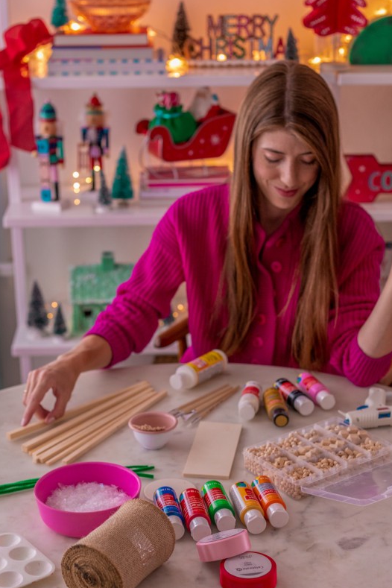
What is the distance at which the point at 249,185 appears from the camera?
75.1 inches

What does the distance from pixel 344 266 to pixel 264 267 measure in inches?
7.1

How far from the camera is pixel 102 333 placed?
184 centimetres

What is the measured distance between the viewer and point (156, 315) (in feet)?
6.50

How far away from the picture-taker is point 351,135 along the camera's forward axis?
2858mm

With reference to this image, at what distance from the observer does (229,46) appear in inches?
101

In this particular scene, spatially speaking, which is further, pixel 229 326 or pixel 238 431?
pixel 229 326

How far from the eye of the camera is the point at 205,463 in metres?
1.41

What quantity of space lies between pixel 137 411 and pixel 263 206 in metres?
0.62

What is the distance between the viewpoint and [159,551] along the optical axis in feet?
3.71

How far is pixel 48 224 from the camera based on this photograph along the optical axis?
257 centimetres

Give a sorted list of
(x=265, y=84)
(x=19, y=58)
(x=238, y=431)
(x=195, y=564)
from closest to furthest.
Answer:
1. (x=195, y=564)
2. (x=238, y=431)
3. (x=265, y=84)
4. (x=19, y=58)

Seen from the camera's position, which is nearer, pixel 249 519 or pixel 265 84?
pixel 249 519

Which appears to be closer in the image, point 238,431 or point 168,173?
point 238,431

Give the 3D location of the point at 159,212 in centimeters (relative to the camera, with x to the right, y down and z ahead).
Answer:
(-11, -24, 257)

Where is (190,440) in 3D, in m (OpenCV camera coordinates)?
(-0.01, 0.25, 1.51)

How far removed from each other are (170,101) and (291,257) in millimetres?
816

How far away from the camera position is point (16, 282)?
2.72 m

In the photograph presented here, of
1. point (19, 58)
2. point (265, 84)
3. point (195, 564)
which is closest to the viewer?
point (195, 564)

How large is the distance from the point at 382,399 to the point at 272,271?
0.48 m

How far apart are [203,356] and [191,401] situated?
0.14 m

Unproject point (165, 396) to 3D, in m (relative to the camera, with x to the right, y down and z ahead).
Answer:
(-0.06, 0.20, 1.68)

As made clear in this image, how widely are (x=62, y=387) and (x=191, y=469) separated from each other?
0.34 meters
